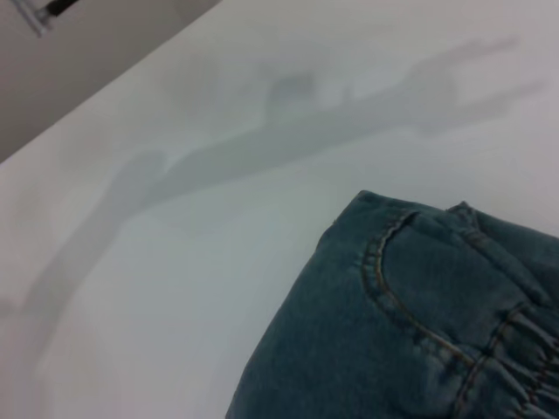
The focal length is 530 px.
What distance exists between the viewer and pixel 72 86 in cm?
131.7

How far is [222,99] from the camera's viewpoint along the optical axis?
548 mm

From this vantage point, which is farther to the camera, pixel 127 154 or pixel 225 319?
pixel 127 154

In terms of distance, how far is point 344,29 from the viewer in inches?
20.92

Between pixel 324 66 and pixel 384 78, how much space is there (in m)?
0.074

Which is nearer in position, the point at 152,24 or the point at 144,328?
the point at 144,328

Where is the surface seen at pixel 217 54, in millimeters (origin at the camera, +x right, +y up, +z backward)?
(-79, 181, -615)

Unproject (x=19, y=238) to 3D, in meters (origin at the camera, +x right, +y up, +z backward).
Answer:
(-0.270, -0.028, -0.542)

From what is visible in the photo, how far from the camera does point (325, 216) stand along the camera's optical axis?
1.255 feet

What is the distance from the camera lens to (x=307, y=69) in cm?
51.4

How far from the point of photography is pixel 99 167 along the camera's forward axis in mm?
566

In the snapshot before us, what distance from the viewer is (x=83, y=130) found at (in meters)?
0.637

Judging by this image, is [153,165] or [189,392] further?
[153,165]

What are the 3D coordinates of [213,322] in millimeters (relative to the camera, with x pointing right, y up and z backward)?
(-49, -77, -365)

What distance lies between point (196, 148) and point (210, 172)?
0.046m

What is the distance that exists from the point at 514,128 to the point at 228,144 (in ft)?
0.807

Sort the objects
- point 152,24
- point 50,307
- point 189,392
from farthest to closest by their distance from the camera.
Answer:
point 152,24
point 50,307
point 189,392

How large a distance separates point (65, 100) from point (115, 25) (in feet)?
0.753

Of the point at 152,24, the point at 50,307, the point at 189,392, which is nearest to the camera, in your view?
the point at 189,392

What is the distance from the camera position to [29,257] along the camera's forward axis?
513 millimetres

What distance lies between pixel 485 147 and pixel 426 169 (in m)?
0.040

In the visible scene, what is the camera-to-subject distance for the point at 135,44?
129.7 cm

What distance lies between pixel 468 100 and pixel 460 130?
0.030 meters
